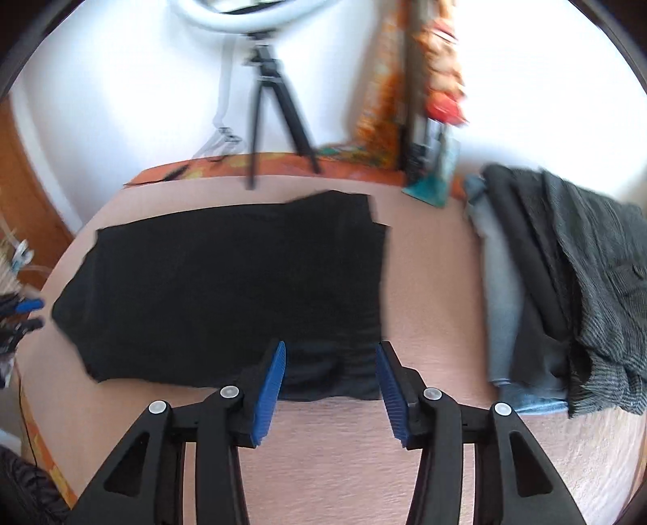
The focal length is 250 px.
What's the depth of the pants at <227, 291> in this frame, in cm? 19.5cm
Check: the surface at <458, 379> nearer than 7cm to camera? no
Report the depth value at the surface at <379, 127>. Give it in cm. 26.8cm
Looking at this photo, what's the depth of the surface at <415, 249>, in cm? 23.5cm
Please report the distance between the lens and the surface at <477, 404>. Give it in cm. 13.9cm
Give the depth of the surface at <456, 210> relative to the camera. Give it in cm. 27.3cm
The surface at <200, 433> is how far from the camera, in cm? 5.3cm
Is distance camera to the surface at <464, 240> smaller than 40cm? yes
